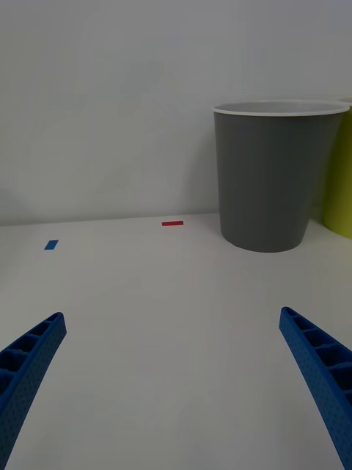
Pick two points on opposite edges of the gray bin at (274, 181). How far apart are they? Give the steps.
Physical size ≈ 28.0 cm
Edge pixels: (281, 101), (283, 250)
Size in pixels = √((283 − 281)² + (250 − 101)²) = 149 px
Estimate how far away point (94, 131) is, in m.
0.571
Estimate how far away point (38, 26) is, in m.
0.489
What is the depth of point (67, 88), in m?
0.534
